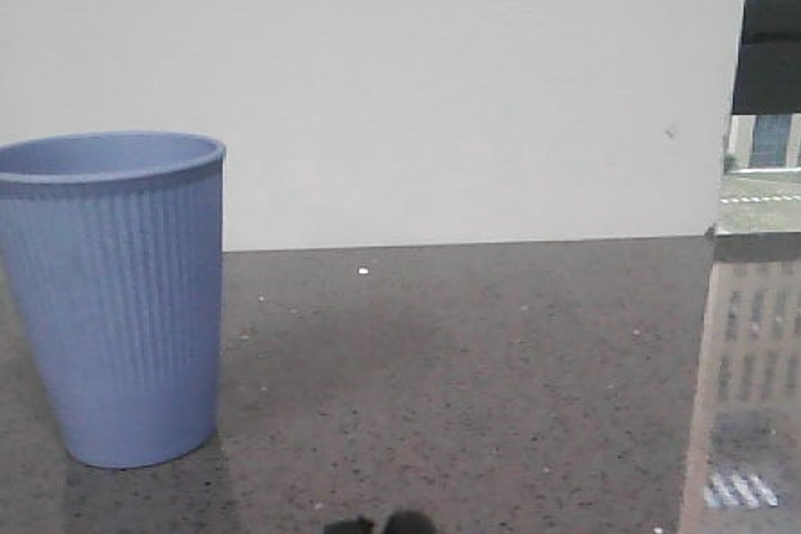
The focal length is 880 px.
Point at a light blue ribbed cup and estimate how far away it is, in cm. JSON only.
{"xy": [108, 299], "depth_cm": 28.2}
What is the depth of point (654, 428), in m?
0.340
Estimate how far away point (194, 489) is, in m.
0.303
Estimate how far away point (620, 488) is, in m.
0.301
